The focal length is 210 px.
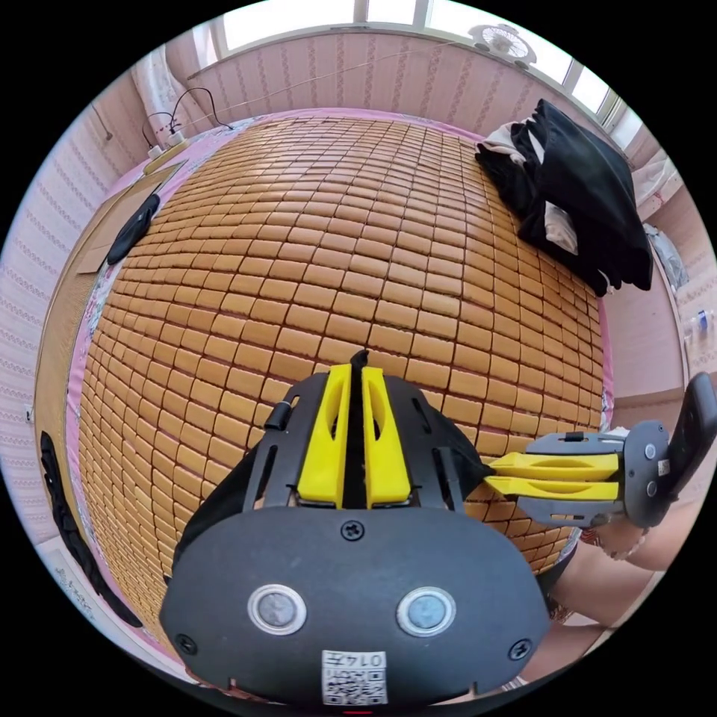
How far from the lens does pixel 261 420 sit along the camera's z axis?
20.5cm

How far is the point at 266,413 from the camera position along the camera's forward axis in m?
0.207
